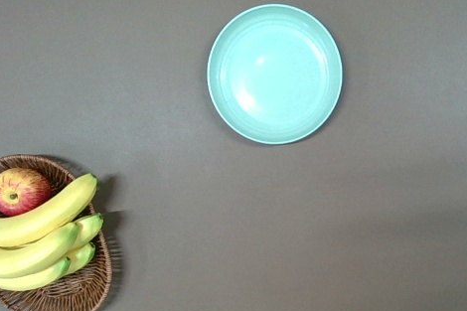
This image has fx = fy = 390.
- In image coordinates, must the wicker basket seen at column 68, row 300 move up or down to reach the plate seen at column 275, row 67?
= up
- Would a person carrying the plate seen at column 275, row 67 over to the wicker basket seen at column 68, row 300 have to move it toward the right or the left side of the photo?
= left
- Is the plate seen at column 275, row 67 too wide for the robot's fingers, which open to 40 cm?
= no
